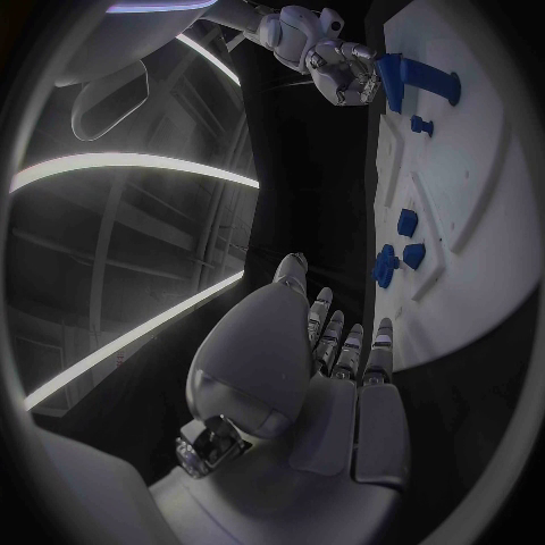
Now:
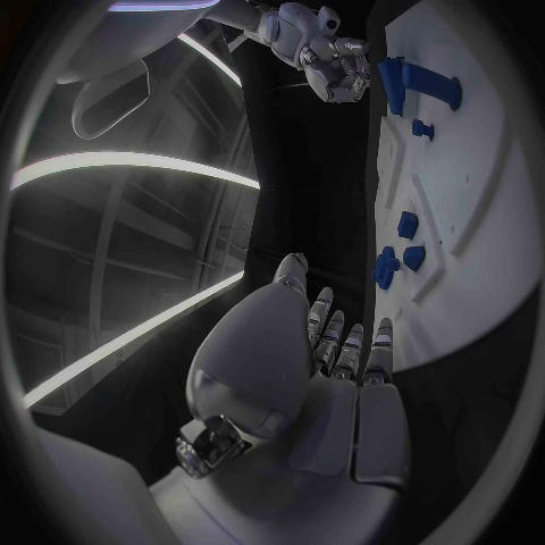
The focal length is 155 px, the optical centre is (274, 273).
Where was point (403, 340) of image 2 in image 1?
[403, 339]
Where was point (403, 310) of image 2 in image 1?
[403, 309]
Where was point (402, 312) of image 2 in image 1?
[402, 311]
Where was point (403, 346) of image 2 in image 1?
[403, 346]
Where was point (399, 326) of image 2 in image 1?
[398, 325]
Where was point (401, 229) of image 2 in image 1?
[400, 227]
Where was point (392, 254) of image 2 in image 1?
[391, 252]
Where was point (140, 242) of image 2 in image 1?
[140, 243]
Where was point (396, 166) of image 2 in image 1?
[396, 163]
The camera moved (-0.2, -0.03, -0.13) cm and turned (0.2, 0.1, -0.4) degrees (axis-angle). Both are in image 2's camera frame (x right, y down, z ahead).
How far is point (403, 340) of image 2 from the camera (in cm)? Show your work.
In image 1: (403, 339)
Lens distortion: too large to triangulate
Depth: about 13.2 cm
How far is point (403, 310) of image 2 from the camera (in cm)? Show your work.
In image 1: (403, 309)
Lens distortion: too large to triangulate
Depth: about 14.5 cm
